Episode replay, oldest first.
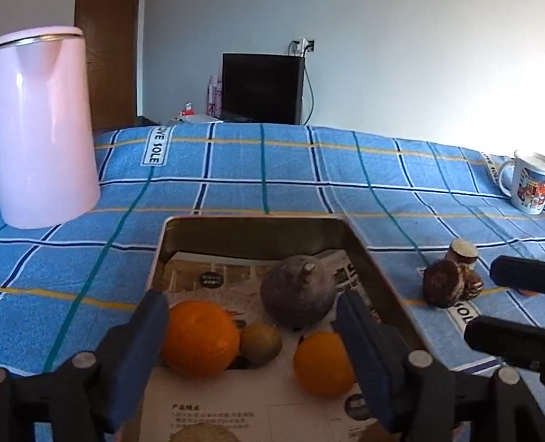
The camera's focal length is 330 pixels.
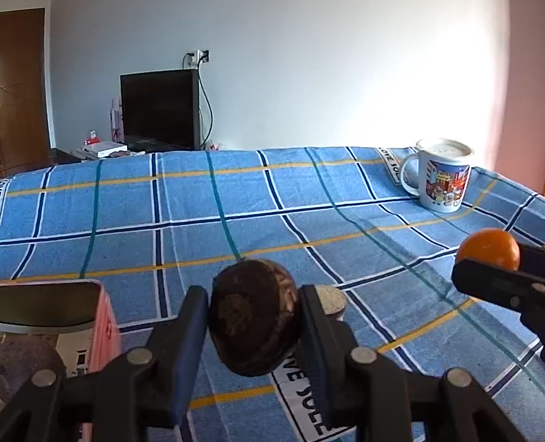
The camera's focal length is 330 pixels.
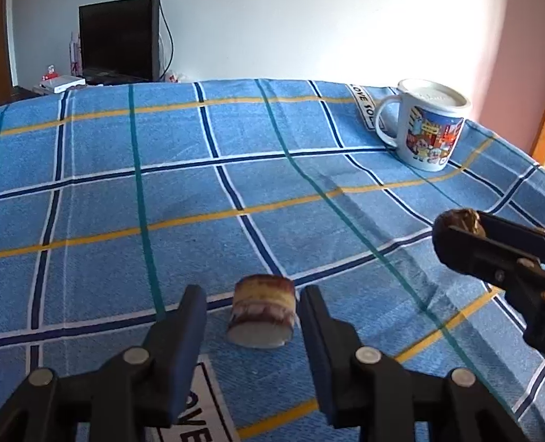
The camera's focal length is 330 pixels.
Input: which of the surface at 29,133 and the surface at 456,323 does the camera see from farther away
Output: The surface at 29,133
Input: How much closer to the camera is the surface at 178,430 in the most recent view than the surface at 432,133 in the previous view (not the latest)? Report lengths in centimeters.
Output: 96.2 cm
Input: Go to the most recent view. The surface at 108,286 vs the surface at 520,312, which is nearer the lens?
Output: The surface at 520,312
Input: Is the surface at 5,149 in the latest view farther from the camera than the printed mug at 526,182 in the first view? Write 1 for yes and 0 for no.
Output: 0
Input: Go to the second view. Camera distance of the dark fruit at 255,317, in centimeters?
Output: About 10.8 cm
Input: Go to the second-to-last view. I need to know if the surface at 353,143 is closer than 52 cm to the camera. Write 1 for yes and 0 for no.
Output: 0
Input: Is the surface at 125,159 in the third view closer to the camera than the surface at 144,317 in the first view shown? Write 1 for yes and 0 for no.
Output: 0
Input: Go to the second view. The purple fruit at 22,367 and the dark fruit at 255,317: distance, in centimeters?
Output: About 13.5 cm
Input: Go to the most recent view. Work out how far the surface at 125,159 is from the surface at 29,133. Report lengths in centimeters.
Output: About 11.7 cm
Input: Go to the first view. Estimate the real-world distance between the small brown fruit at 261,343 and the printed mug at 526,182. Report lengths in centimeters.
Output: About 55.2 cm
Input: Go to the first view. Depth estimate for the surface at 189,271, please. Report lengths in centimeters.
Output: About 25.4 cm
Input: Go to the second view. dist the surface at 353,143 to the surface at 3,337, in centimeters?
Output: About 131.5 cm
